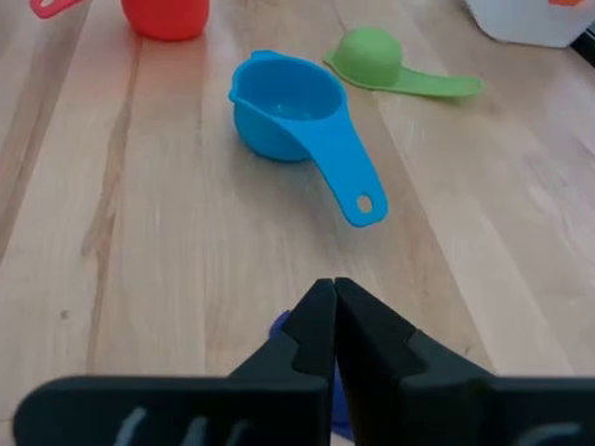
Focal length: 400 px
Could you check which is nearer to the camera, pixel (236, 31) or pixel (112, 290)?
pixel (112, 290)

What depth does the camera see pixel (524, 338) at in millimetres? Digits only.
211

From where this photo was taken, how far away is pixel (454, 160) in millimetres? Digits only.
296

